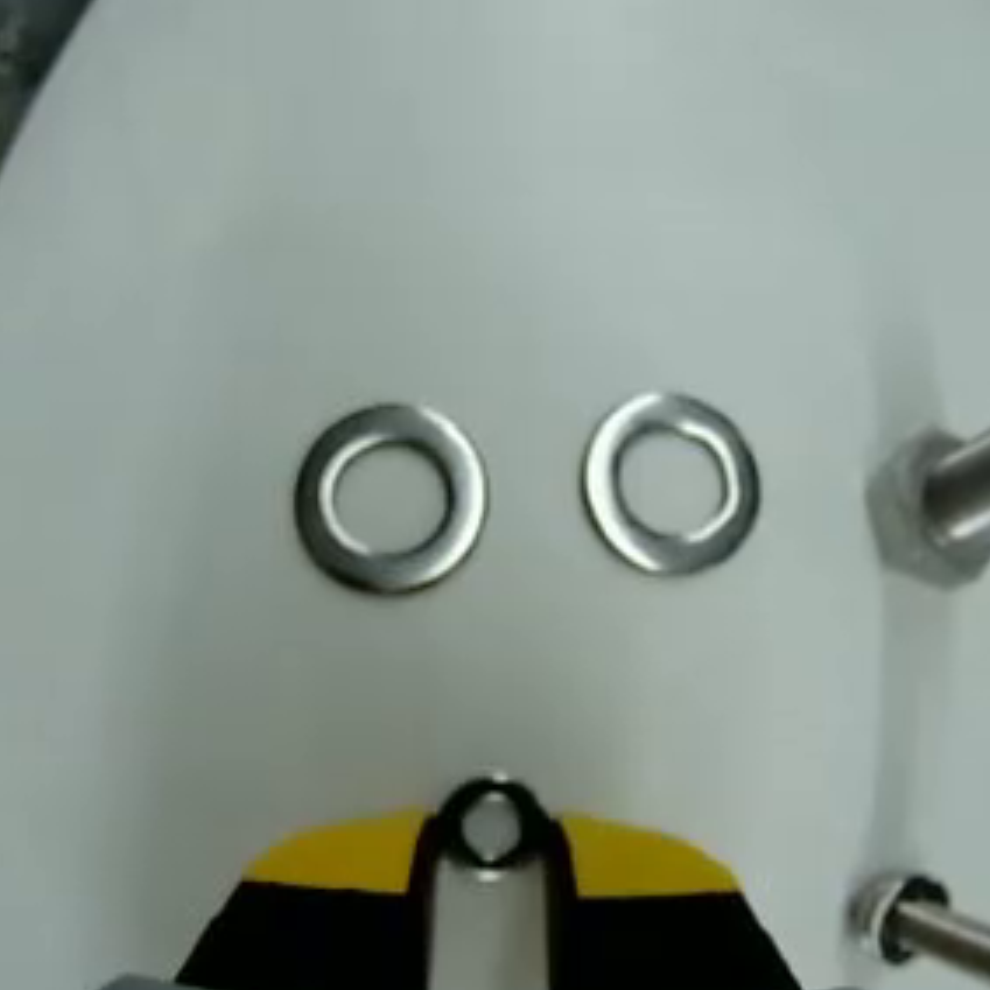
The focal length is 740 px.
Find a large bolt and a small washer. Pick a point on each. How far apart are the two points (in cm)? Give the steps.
Large bolt: pixel (946, 501), depth ~ 11.8 cm
Small washer: pixel (379, 428), depth ~ 14.1 cm
Gap in the image plane ~ 10.7 cm
Depth gap = 14.1 - 11.8 = 2.3 cm
Straight-line distance = sqrt(gap in the image plane**2 + depth gap**2) = sqrt(10.7**2 + 2.3**2) = 10.9 cm
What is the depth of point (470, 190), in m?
0.157
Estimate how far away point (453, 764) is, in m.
0.124
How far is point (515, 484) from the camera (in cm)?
13.8
